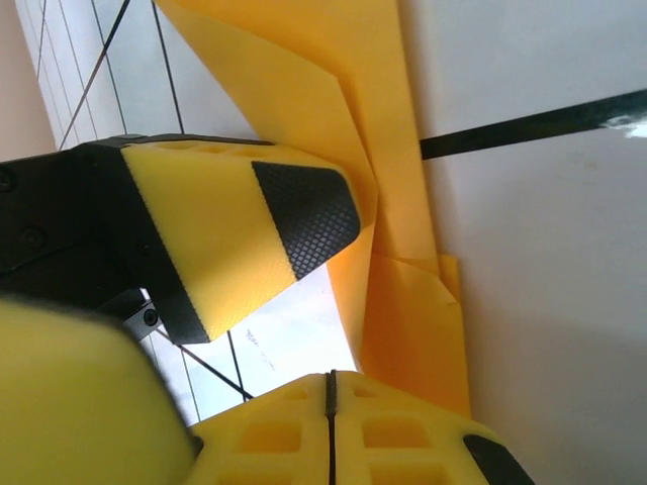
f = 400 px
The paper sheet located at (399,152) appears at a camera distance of 3.3 inches.
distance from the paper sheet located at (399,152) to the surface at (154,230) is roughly 2.6 inches
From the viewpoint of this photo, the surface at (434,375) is 3.5 inches away.
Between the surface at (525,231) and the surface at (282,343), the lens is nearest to the surface at (525,231).
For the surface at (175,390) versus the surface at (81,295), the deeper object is the surface at (175,390).
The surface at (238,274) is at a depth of 3.9 inches.
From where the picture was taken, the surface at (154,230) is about 4.1 inches away.
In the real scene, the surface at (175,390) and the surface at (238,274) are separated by 11.1 inches, point to point.
